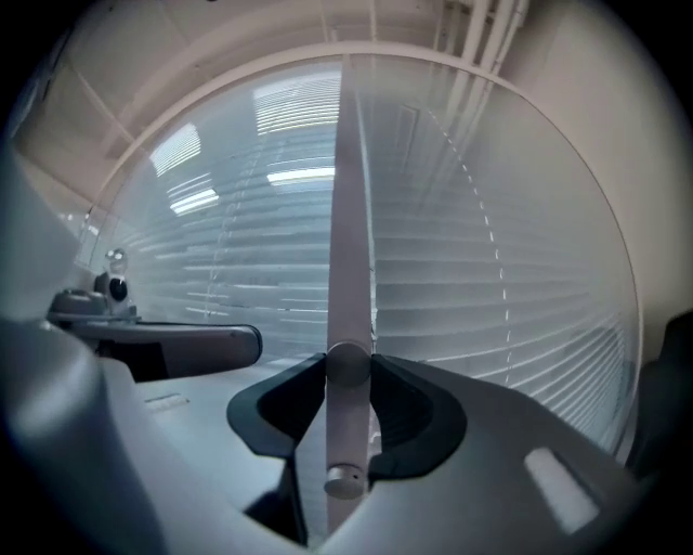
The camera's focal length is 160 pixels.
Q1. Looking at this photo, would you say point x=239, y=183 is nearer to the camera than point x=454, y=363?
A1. no

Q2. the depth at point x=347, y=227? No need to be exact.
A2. around 0.13 metres

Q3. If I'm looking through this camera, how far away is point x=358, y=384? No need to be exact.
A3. around 0.10 metres

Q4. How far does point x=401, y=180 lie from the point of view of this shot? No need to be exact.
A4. around 0.18 metres

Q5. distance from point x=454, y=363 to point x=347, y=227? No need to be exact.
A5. around 0.16 metres

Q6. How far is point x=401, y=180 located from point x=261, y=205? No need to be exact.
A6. around 0.18 metres

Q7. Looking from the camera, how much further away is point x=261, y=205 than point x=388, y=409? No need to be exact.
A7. around 0.11 metres

